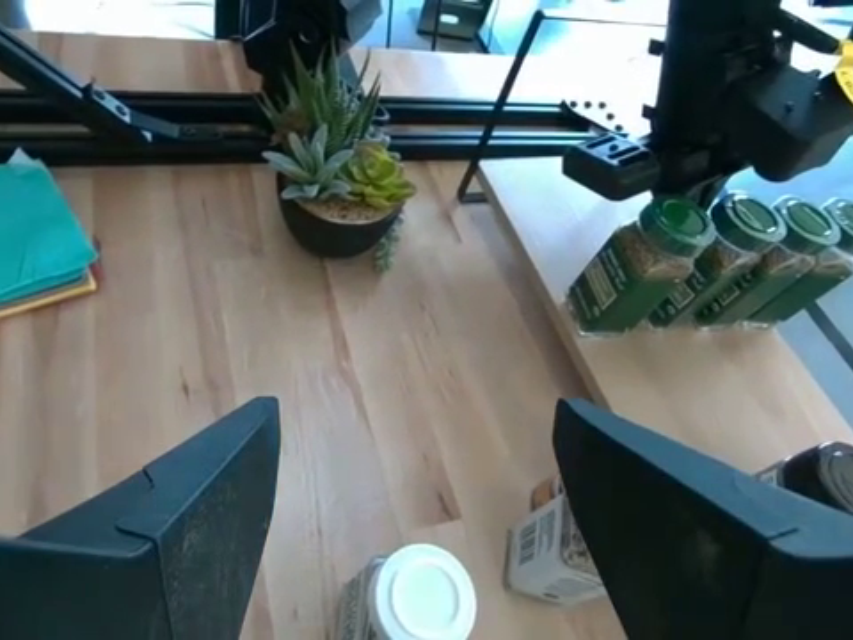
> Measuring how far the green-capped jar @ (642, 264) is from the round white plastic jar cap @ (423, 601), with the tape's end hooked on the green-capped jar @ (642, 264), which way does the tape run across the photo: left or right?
Left.
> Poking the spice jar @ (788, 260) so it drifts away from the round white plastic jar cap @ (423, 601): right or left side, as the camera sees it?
Left.
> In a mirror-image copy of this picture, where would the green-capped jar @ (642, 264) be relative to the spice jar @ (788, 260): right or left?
Right.
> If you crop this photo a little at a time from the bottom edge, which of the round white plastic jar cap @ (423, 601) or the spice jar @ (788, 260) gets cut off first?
The round white plastic jar cap.
